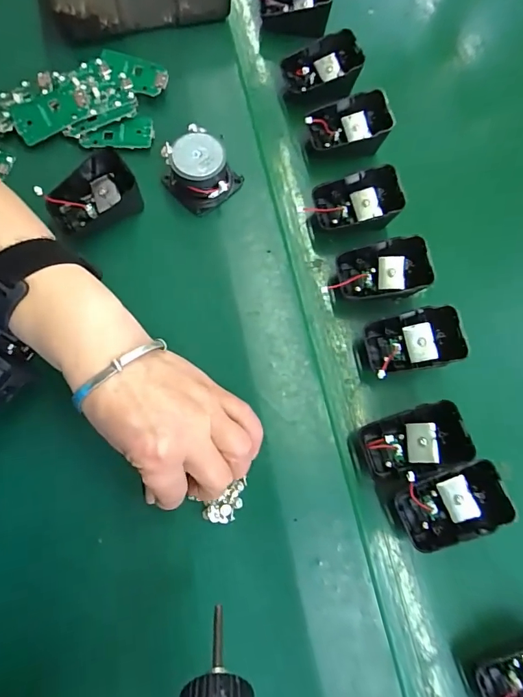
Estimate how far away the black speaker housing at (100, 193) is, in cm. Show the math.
Edges: (48, 213), (133, 174)
True size ≈ 7.3 cm
Size in the image = √((133 - 48)² + (213 - 174)²) = 94 px
Focal length ≈ 430 px
Depth = focal length · true size / size in the image = 430 · 7.3 / 94 = 33.4 cm
